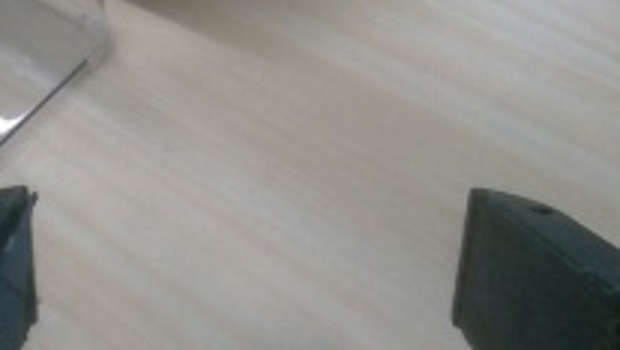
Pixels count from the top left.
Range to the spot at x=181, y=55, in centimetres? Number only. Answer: 18
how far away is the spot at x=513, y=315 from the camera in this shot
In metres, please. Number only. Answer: 0.09
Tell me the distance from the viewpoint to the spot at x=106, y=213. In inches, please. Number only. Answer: 6
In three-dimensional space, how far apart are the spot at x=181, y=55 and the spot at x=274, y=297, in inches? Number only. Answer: 3
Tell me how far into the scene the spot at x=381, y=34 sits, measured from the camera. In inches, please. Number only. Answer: 7
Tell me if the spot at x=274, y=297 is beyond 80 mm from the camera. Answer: yes
